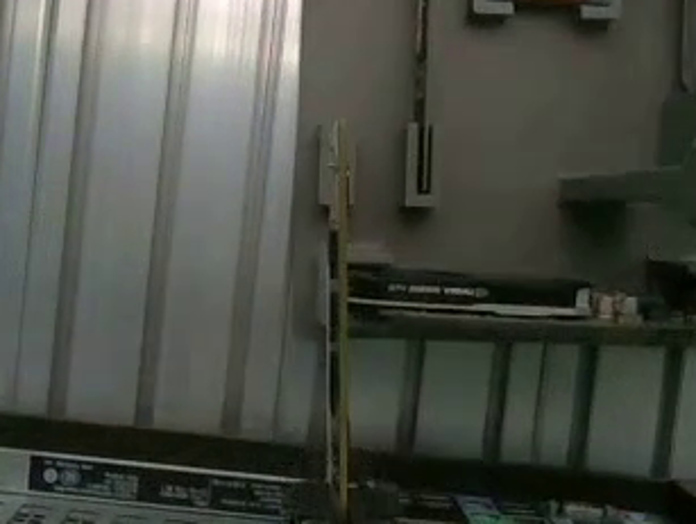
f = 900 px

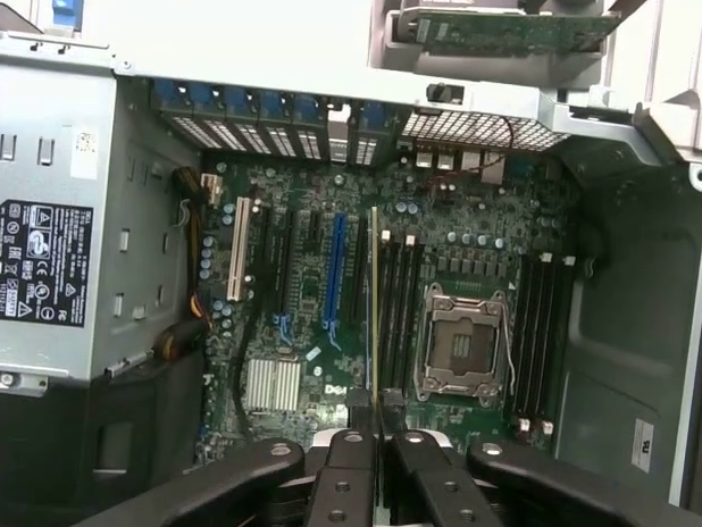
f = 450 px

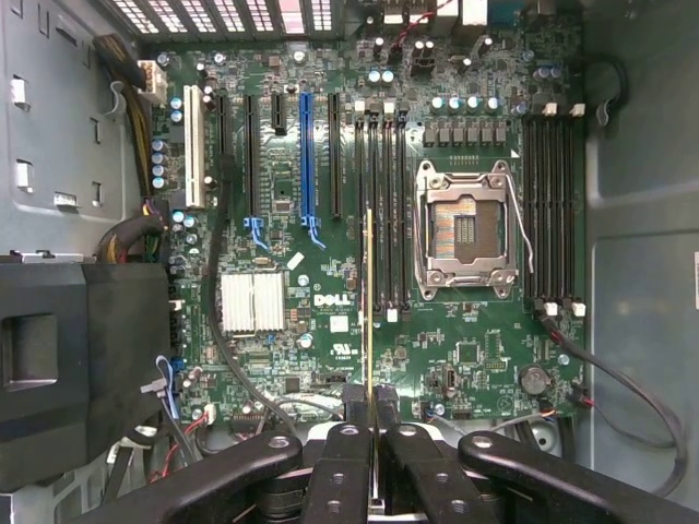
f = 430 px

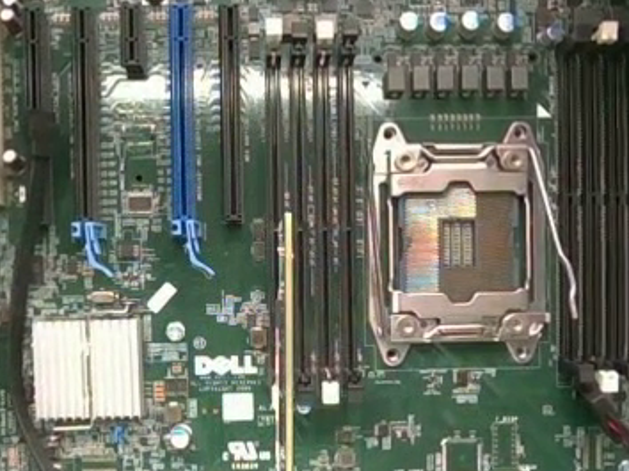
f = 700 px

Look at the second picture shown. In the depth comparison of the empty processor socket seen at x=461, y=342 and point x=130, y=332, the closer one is point x=130, y=332.
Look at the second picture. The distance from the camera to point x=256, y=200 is 15 inches.
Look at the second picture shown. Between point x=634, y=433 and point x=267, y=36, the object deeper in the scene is point x=267, y=36.
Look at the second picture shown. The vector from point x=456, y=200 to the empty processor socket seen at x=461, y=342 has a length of 5 inches.
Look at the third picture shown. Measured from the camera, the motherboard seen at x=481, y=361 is 13 inches away.
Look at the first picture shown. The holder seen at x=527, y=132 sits 16 inches from the camera.
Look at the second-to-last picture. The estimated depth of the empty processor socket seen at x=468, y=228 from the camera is 13 inches.
